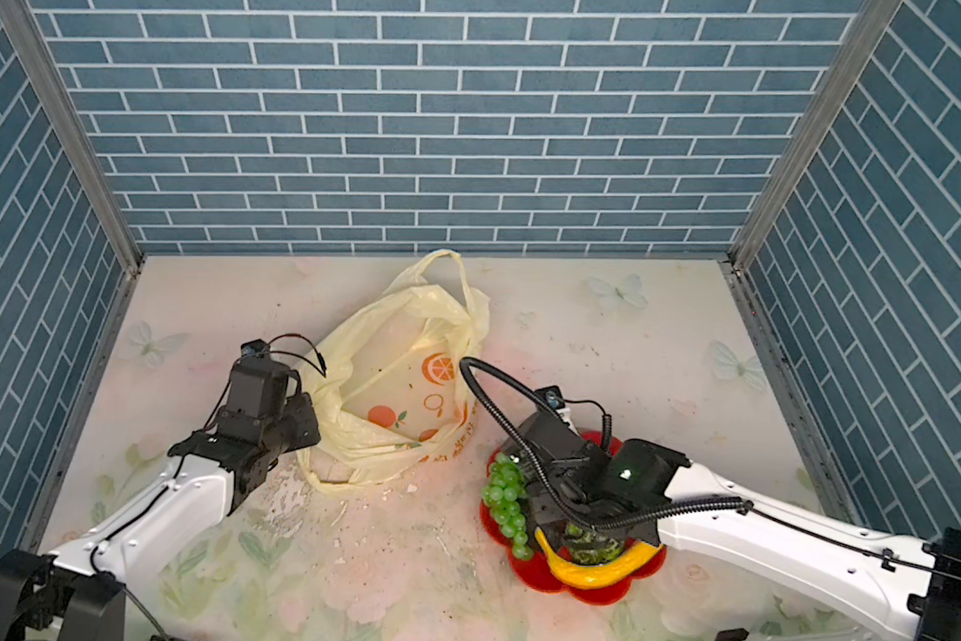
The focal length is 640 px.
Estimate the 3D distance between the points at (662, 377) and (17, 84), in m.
1.099
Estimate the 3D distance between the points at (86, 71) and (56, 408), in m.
0.526
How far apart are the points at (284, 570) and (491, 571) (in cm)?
27.9
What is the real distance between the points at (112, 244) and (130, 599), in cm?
88.7
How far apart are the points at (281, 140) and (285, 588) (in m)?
0.692
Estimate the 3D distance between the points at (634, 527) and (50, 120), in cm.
100.8
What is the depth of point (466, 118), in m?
1.040
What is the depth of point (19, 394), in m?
0.921
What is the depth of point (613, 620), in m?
0.825
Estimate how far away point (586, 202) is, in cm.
117.8
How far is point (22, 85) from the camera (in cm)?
94.1
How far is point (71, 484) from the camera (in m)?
0.945
